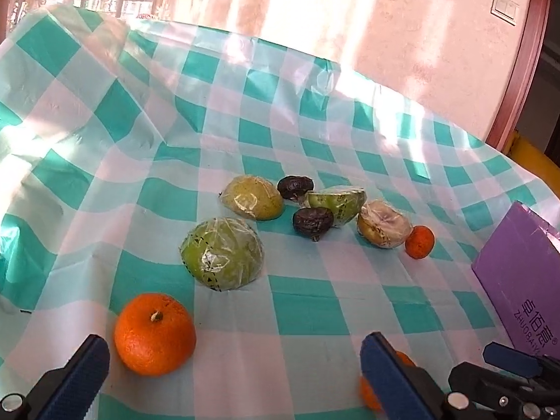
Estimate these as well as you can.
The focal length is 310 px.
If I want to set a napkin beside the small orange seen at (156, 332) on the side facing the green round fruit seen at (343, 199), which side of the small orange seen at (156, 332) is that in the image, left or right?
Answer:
right
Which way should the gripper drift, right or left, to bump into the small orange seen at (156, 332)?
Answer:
left
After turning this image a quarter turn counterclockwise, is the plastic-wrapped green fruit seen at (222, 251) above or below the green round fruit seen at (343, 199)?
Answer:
below
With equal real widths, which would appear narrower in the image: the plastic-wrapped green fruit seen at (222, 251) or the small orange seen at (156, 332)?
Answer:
the plastic-wrapped green fruit
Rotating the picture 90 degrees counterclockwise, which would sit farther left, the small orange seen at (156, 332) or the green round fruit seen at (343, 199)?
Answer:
the green round fruit
